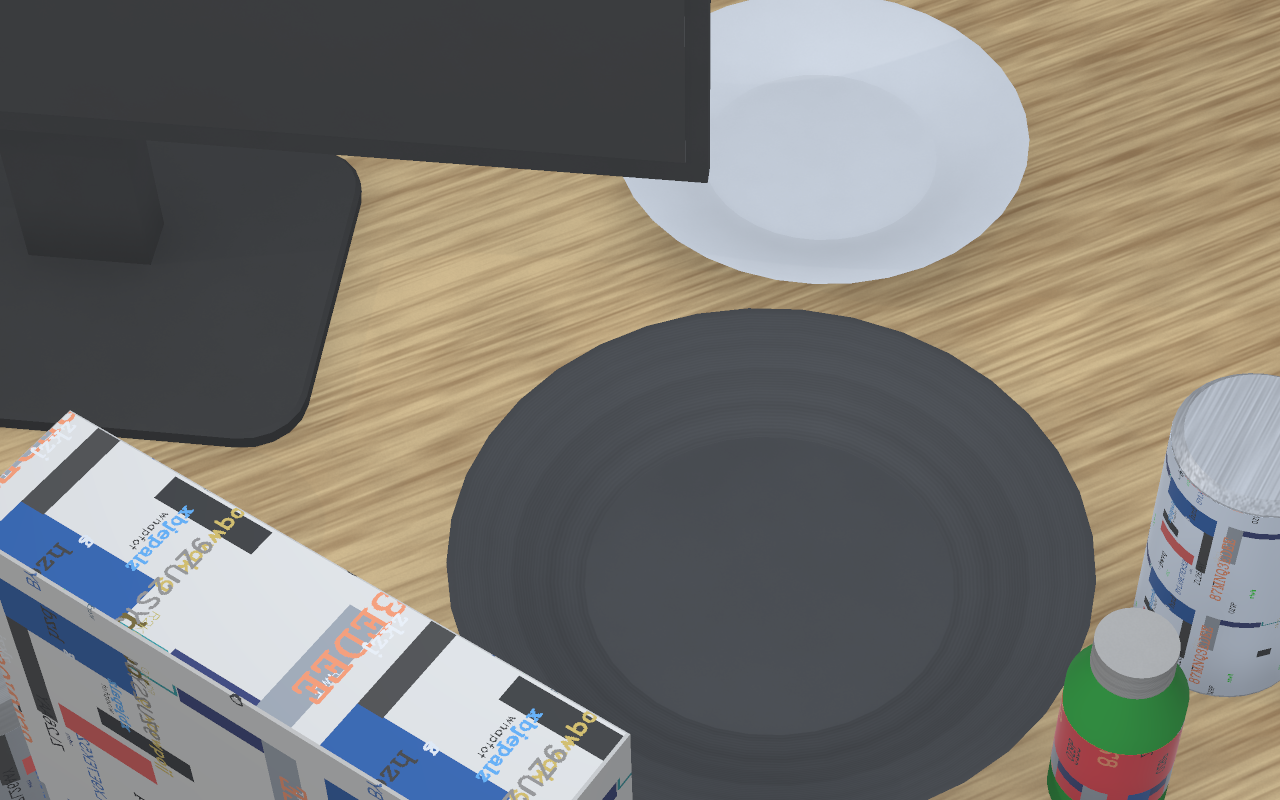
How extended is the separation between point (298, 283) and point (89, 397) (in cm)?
10.4

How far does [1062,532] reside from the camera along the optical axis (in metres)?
1.065

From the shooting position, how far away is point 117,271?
1178 millimetres

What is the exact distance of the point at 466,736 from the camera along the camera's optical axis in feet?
2.294

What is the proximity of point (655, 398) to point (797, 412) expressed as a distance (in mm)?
59

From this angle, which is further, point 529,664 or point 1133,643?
point 529,664

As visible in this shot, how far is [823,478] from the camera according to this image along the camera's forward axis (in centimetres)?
110.6

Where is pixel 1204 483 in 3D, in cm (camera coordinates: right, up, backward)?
(20.0, -3.0, -95.5)

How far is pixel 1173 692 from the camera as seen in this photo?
3.120 feet

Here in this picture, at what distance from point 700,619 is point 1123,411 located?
208mm

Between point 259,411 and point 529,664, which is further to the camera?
point 259,411

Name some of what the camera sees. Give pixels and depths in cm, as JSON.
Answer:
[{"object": "bottle", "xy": [1120, 712], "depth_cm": 94.8}]

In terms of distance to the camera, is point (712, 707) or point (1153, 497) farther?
point (1153, 497)

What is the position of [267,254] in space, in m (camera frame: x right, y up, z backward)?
(-0.163, 0.064, -1.183)

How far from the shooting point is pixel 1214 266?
1183 mm

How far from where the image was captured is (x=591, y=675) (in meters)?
1.041

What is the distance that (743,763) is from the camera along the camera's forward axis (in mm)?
1013

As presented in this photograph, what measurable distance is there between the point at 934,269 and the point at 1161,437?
13.0 cm
